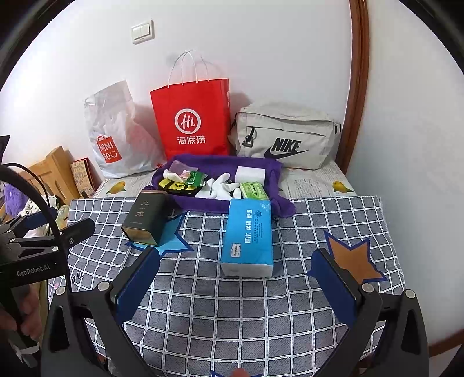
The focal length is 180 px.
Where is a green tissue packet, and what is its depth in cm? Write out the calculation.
Pixel: (253, 190)
Opposite edges: (240, 190), (264, 190)
Size in pixels = 264 - 240 = 24 px
True size ≈ 5.8 cm
Distance = focal length · true size / size in pixels = 180 · 5.8 / 24 = 43.5 cm
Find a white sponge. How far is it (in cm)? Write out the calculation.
Pixel: (250, 173)
Opposite edges: (235, 174), (264, 176)
Size in pixels = √((264 - 235)² + (176 - 174)²) = 29 px
True size ≈ 8.0 cm
Distance = focal length · true size / size in pixels = 180 · 8.0 / 29 = 49.7 cm
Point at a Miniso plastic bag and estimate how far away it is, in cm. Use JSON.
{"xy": [113, 130], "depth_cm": 42.2}
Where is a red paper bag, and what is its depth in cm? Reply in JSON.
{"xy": [191, 119], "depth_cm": 49.3}
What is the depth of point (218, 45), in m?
0.445
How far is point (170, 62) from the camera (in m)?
0.473
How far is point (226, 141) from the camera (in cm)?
55.7
